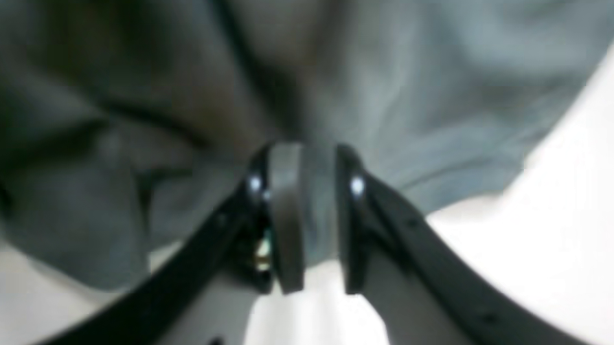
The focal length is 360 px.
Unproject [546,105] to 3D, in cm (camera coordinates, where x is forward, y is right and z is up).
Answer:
(16.4, 11.2, 3.1)

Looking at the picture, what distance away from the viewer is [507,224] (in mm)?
174

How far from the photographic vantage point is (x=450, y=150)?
0.518ft

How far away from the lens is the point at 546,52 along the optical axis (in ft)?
0.536

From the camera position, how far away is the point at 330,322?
0.165 metres

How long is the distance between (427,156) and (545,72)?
0.226 ft

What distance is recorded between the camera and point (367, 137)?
0.502ft

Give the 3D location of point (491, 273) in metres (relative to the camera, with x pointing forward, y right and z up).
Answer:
(0.174, 0.094, -0.051)

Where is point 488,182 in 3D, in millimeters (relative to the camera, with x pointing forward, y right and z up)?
(161, 83, -5)

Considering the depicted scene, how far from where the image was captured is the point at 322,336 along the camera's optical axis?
6.47 inches

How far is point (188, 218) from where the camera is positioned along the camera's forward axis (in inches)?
5.67

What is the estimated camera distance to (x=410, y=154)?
156 millimetres

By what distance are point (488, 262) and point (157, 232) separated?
0.511 feet

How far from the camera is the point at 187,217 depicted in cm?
14.4

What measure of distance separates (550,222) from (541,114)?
57 mm

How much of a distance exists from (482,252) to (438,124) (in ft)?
0.228

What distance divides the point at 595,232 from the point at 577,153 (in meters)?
0.044

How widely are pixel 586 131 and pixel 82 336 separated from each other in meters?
0.221
